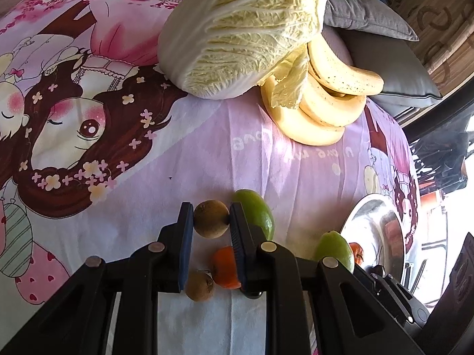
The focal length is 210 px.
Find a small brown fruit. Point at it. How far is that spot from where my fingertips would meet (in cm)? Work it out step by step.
Where the fingertips would meet: pixel (208, 209), depth ≈ 13.1 cm
Small brown fruit: pixel (210, 218), depth ≈ 11.9 cm
Forward = object depth − fingertip depth = 11.9 − 13.1 = -1.2 cm
Right of the fingertips ≈ 0.1 cm
Down from the fingertips ≈ 0.3 cm
Straight-line distance = √(forward² + right² + down²) = √((-1.2)² + 0.1² + 0.3²) = 1.2 cm
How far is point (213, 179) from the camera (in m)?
0.188
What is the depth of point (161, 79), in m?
0.215
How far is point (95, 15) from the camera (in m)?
0.224
